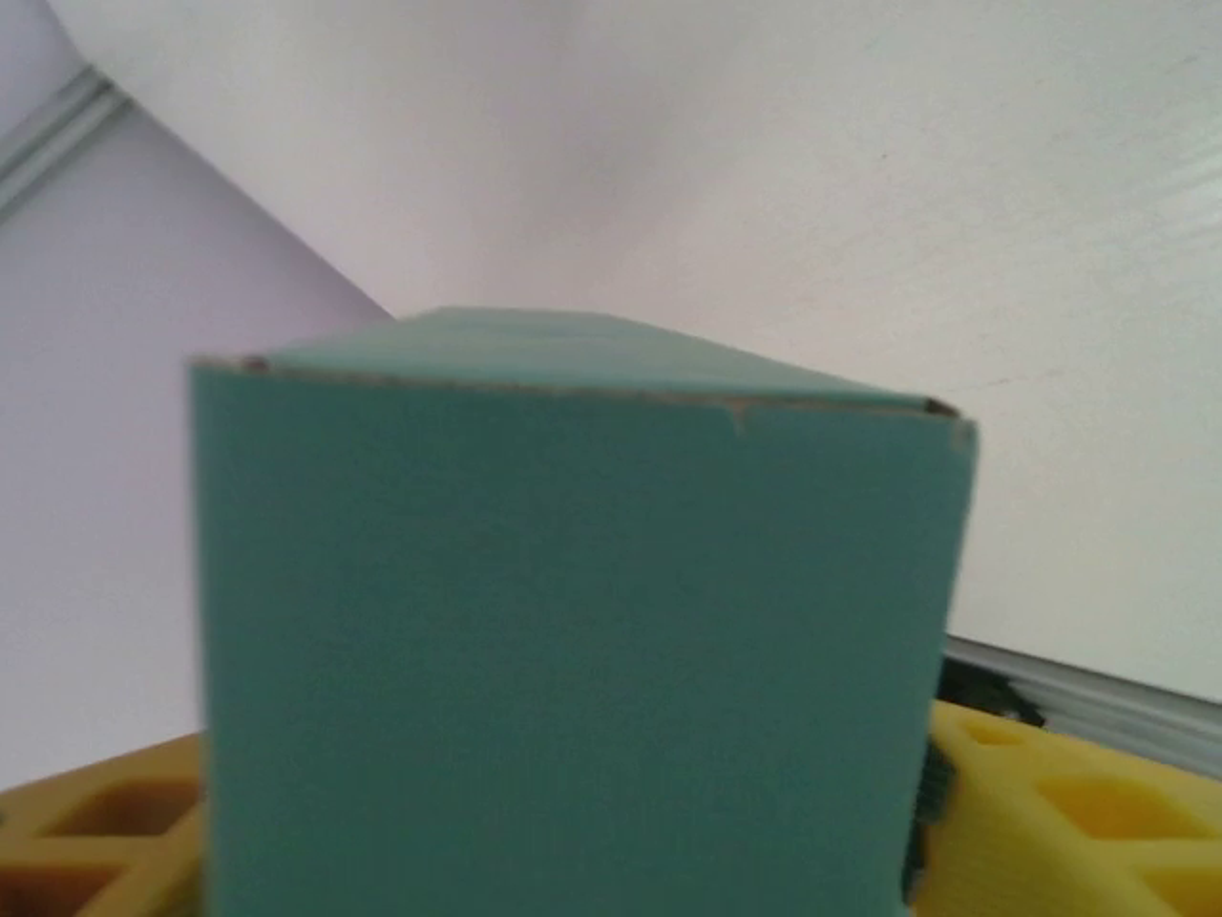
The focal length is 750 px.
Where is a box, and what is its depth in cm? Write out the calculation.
Pixel: (575, 600)
Opposite edges: (203, 613), (946, 613)
Size in the image = 946 − 203 = 743 px
True size ≈ 5.4 cm
Distance from the camera = focal length × true size ÷ size in the image = 750 × 5.4 ÷ 743 = 5.5 cm
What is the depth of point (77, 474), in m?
0.649
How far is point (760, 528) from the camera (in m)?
0.054
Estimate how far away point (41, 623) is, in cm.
63.5
